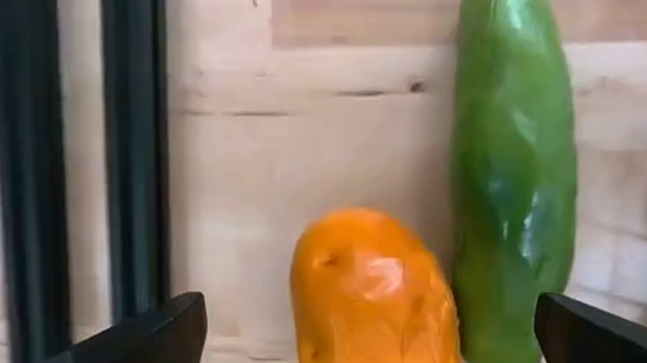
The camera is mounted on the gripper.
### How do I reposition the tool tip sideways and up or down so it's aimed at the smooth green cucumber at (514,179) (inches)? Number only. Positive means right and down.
(2.0, -0.9)

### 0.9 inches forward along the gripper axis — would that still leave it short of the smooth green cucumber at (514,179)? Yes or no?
Yes.

